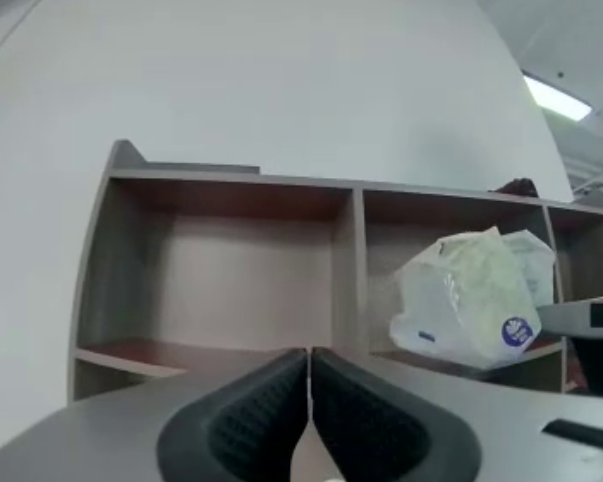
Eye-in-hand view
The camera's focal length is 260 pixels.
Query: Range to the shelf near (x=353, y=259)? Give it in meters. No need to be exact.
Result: about 0.29 m
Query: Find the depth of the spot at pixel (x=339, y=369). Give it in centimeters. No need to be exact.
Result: about 9 cm
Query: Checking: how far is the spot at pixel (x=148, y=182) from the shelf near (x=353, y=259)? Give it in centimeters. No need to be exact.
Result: about 27 cm
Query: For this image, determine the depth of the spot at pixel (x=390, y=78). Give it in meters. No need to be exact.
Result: about 0.53 m
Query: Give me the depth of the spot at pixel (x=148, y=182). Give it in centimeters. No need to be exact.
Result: about 29 cm
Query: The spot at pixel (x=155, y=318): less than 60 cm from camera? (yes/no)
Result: yes
